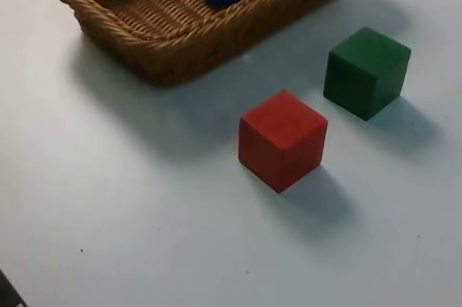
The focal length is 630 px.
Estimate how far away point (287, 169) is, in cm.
48.1
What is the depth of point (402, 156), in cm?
52.1
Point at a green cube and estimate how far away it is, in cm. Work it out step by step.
Position in the image: (368, 64)
Edges: (347, 109), (384, 35)
Span in the image = sqrt((384 - 347)**2 + (109 - 35)**2) = 83 px
Physical span ~ 6.8 cm
Distance from the camera = focal length * physical span / span in the image = 630 * 6.8 / 83 = 51.6 cm
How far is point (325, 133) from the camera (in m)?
0.49
